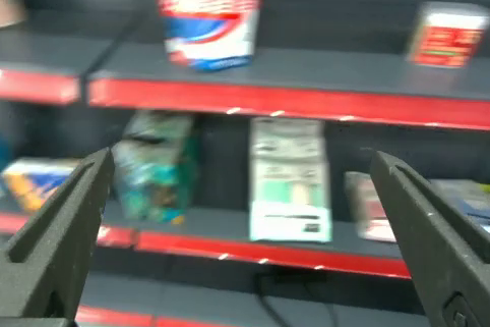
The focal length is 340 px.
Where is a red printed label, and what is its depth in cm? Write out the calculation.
Position in the image: (448, 44)
Edges: (445, 66), (448, 28)
Span in pixels = √((448 - 445)² + (66 - 28)²) = 38 px
Actual span ≈ 5.6 cm
Distance from the camera = focal length × actual span / span in pixels = 340 × 5.6 / 38 = 50.1 cm
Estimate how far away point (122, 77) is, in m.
0.52
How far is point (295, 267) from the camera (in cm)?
113.7
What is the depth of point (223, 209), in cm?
85.4
